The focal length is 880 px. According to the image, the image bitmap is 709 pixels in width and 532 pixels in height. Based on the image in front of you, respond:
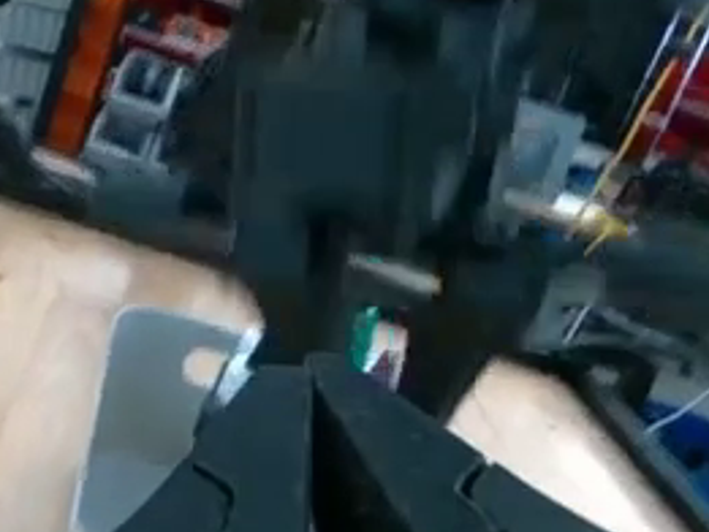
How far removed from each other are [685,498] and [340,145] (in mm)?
541

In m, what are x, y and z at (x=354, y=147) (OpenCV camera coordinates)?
(-0.001, -0.027, 0.198)

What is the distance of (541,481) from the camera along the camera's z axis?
2.001 feet

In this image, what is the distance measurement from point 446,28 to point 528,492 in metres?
0.184

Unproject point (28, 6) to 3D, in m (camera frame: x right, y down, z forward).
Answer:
(-0.985, -0.786, 2.512)

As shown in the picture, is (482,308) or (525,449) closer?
(482,308)

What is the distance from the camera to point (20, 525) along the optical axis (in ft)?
1.161

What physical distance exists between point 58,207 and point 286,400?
66.6cm

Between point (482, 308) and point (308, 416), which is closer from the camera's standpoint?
point (308, 416)

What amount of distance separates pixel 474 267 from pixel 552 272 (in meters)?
0.020

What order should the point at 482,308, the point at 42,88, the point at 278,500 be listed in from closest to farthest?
the point at 278,500
the point at 482,308
the point at 42,88

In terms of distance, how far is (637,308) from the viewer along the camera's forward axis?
0.719 feet

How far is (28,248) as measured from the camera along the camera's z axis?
625 mm

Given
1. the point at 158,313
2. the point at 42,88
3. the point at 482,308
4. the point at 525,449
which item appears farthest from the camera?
the point at 42,88

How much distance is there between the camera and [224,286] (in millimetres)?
715

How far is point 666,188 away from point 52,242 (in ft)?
8.426

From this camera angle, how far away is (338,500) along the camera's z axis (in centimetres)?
8.7

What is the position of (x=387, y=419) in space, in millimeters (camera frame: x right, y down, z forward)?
(3, 15, 86)

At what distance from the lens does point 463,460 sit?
3.08 inches

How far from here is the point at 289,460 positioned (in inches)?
2.99

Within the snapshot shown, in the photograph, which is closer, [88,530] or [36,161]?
[88,530]

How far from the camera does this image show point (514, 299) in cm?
23.2

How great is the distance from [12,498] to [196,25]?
2260 mm
